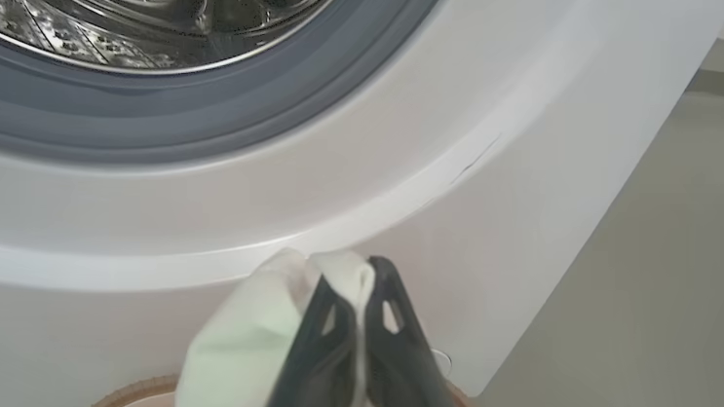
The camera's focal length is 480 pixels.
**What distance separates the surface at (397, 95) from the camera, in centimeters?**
about 23.6 cm

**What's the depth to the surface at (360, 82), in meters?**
about 0.227 m

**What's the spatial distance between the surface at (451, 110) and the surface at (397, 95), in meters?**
about 0.030 m

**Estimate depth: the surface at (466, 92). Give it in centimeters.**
about 23.9 cm

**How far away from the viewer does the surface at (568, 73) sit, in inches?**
about 9.0 in

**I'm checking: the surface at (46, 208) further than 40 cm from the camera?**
no

